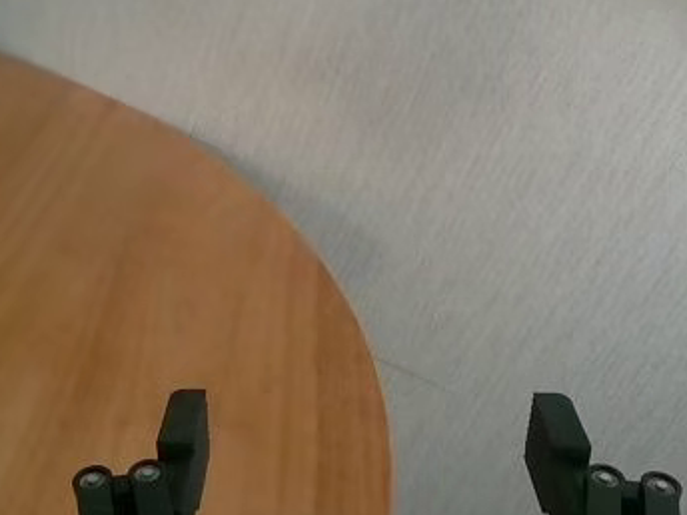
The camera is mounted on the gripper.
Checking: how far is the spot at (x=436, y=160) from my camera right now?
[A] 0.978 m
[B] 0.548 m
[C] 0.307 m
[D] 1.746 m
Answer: B
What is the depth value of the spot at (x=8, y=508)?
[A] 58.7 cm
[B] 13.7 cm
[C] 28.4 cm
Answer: C
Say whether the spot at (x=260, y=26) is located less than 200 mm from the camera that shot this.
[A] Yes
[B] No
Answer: B
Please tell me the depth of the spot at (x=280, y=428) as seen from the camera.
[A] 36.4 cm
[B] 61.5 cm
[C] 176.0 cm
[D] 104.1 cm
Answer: A
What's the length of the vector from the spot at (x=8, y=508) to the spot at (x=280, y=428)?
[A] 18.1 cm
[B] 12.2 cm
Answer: B
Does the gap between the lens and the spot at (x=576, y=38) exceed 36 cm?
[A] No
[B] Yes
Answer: B
